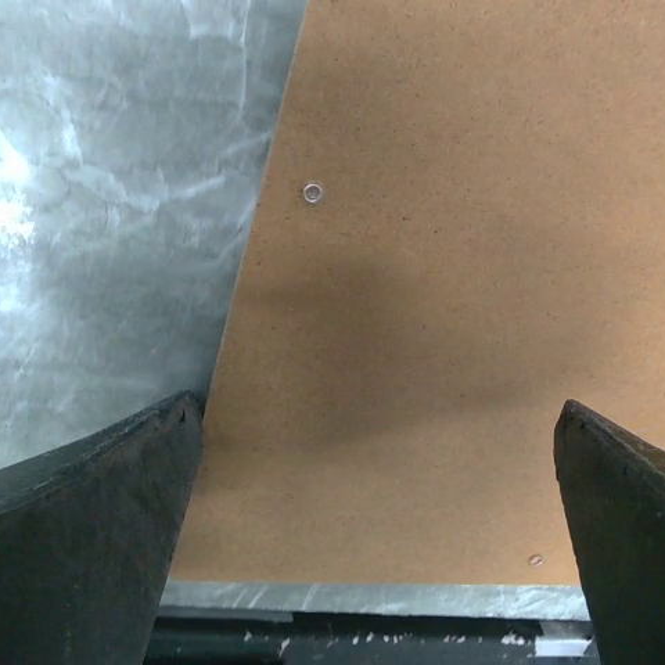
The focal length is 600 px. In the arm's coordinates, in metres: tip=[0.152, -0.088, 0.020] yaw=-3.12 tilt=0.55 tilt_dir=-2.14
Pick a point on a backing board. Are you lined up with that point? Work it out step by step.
Backing board: pixel (647, 222)
Spot straight below the gripper: (362, 378)
Error right in the image ≈ 0.083 m
Error up in the image ≈ 0.038 m
Image right, in the arm's axes = (cos(yaw), sin(yaw)) = (cos(-3.12), sin(-3.12)) = (-1.000, -0.022)
Image up, in the arm's axes = (-sin(yaw), cos(yaw)) = (0.022, -1.000)
Move = error right × image right + error up × image up = 0.083 × (-1.000, -0.022) + 0.038 × (0.022, -1.000) = (-0.082, -0.040) m
Target = tip + move = (0.152, -0.088) + (-0.082, -0.040) = (0.070, -0.128) m
Length of the move = √((-0.082)² + (-0.040)²) = 0.091 m
Lined up (within 0.02 m)? 0.091 ≥ 0.02, so no
